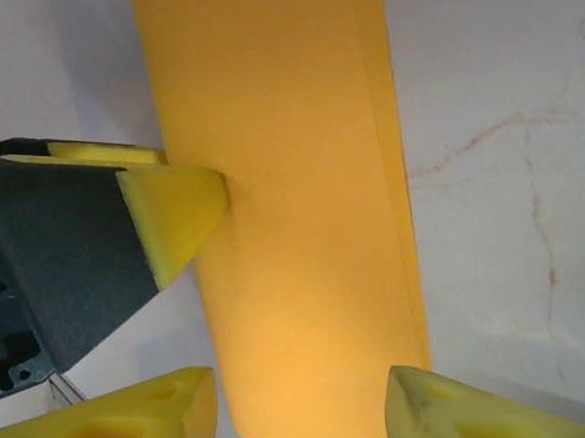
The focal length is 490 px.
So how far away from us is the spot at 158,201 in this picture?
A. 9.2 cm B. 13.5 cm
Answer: B.
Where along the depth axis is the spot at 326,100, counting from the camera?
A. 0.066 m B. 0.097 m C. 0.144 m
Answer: C.
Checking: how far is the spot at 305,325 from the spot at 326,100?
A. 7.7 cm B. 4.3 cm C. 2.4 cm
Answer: A.
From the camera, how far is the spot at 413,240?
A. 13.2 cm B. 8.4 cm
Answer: A.
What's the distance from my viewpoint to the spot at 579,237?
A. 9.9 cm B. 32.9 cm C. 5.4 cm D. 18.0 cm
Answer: A.
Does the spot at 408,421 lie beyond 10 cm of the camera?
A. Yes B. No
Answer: B.
